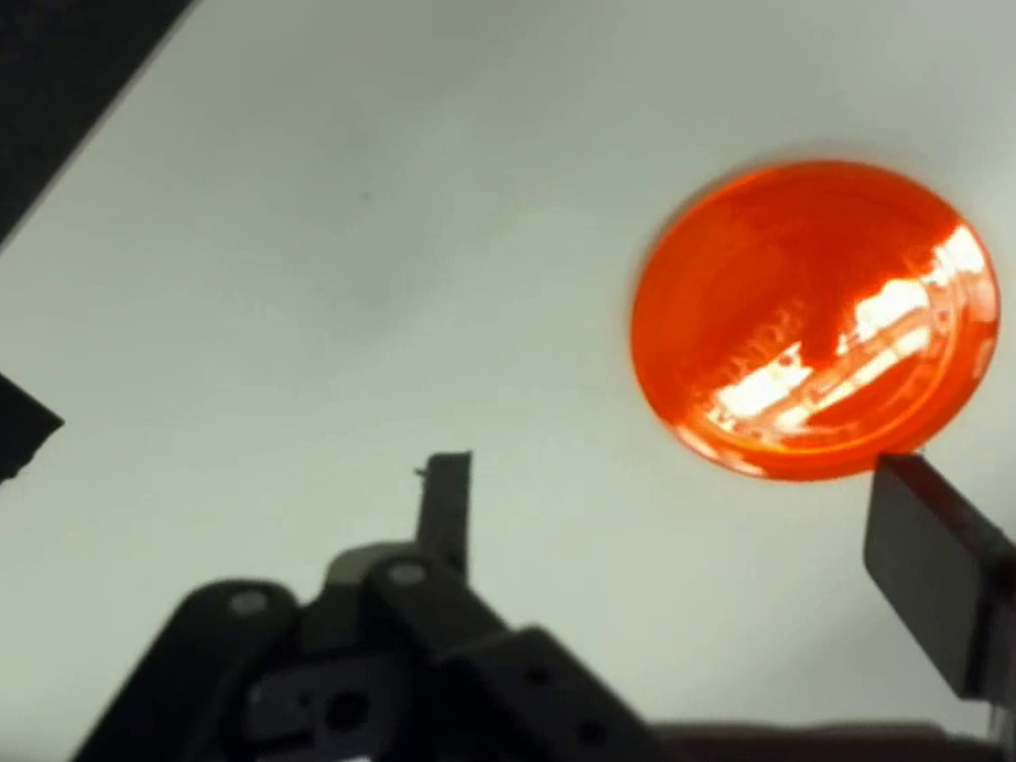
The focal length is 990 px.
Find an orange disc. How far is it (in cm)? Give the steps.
Pixel: (799, 294)
Opposite edges: (629, 321), (1000, 321)
Size in pixels = 1000 - 629 = 371 px
True size ≈ 7.0 cm
Distance = focal length * true size / size in pixels = 990 * 7.0 / 371 = 18.7 cm
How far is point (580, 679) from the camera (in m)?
0.095
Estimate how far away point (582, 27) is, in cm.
17.1
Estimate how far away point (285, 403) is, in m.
0.217
